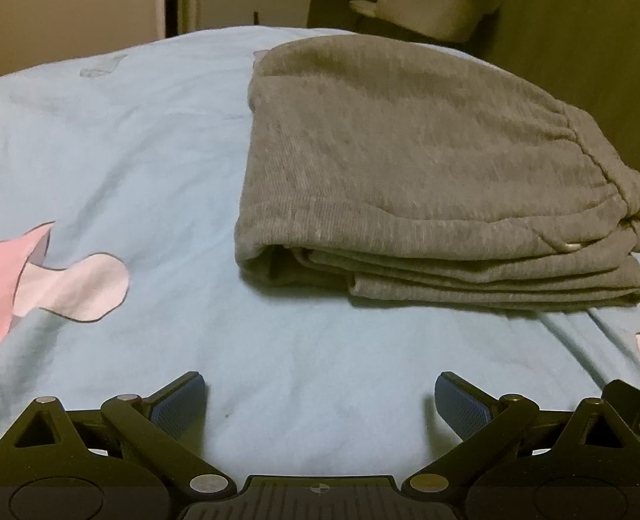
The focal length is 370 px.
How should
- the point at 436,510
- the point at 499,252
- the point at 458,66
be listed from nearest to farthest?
the point at 436,510
the point at 499,252
the point at 458,66

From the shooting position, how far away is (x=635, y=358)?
19.8cm

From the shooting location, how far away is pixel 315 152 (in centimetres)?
17.5

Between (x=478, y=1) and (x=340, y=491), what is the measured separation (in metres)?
1.472

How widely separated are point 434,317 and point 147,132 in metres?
0.240

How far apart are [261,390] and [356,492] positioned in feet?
0.339

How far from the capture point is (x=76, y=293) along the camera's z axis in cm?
16.6

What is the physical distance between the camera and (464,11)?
1.046 m

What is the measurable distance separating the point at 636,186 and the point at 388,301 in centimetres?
23.1

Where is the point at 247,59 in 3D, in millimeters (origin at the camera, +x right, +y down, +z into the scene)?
(-83, -229, 379)

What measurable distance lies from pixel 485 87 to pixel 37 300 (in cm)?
34.7

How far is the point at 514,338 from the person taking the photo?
202mm

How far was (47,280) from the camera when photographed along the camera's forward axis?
0.545ft

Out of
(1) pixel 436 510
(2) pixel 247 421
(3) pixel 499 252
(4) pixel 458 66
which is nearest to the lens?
(1) pixel 436 510

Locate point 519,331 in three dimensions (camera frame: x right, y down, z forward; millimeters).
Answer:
(124, 43, 207)

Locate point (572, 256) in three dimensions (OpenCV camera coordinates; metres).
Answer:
(0.153, -0.005, 0.191)

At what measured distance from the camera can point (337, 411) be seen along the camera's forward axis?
0.155m

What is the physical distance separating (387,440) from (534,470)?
0.102 metres

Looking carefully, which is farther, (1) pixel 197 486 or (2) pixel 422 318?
(2) pixel 422 318

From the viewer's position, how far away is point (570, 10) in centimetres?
85.7

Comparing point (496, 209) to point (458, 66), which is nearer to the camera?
point (496, 209)

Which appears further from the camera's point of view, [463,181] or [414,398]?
[463,181]

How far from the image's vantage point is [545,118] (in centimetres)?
27.0
